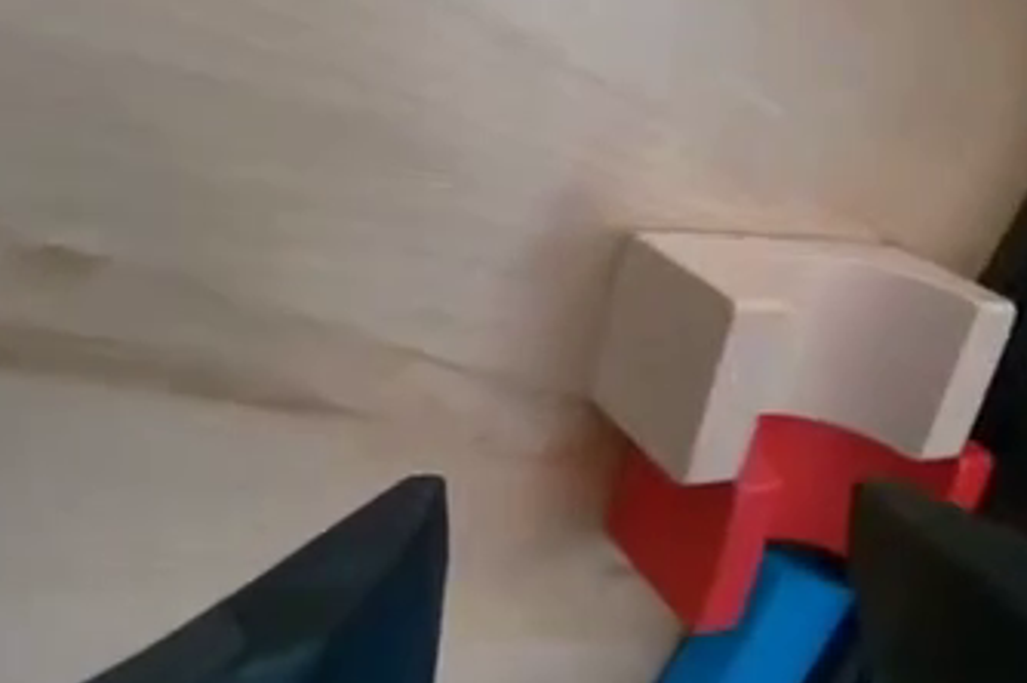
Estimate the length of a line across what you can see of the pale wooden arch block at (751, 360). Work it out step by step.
Actual size ≈ 7.1 cm
Endpoints: (600, 352), (993, 374)
Apparent size = √((993 − 600)² + (374 − 352)²) = 394 px
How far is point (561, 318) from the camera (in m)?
0.163
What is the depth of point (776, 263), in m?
0.156
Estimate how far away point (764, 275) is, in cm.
15.3
